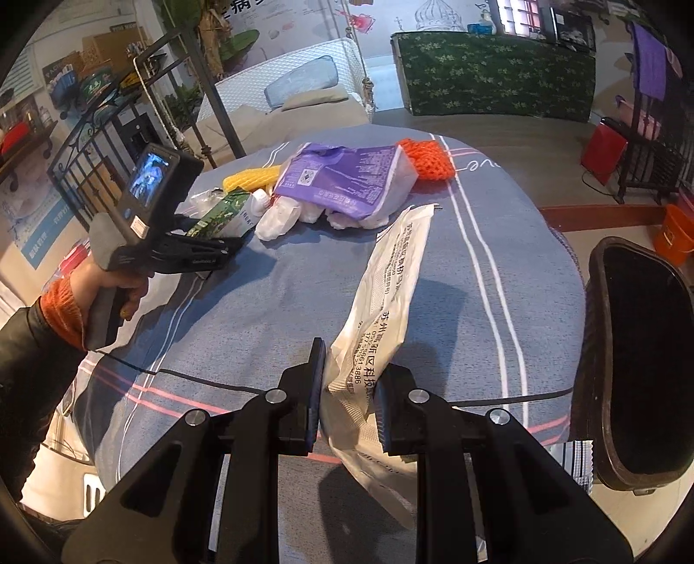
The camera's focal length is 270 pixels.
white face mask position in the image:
white face mask not visible
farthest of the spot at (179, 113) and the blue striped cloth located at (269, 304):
spot at (179, 113)
